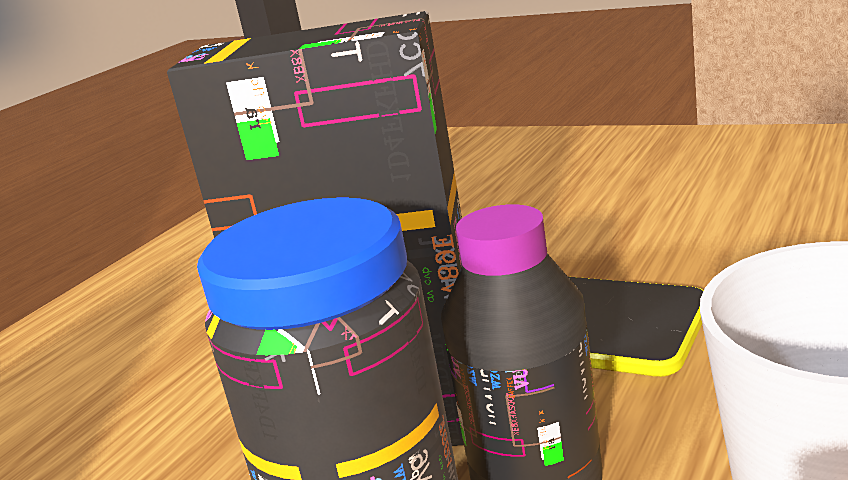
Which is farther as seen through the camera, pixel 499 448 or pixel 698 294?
pixel 698 294

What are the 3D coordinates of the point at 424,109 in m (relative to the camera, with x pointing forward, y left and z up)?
(0.317, 0.000, 0.046)

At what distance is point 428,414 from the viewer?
0.262 metres

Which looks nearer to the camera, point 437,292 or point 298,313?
point 298,313

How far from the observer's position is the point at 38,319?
567 mm

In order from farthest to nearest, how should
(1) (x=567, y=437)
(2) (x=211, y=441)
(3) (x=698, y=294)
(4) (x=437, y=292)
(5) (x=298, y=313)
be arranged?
1. (3) (x=698, y=294)
2. (2) (x=211, y=441)
3. (4) (x=437, y=292)
4. (1) (x=567, y=437)
5. (5) (x=298, y=313)

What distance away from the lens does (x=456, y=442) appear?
375 mm

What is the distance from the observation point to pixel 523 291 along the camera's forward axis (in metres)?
0.301

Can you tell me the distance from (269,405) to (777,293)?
6.15 inches

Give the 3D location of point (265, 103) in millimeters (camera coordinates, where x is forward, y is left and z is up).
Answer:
(322, 57, 49)

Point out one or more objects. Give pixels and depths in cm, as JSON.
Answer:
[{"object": "jar", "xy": [326, 345], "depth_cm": 23.5}]

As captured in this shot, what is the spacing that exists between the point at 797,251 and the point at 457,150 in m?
0.476

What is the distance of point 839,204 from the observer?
0.525 m

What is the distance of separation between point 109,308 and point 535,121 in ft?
8.438

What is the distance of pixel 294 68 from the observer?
315 mm

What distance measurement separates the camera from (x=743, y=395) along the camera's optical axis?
0.766 ft

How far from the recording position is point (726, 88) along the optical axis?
201.9 centimetres

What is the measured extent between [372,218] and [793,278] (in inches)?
5.13
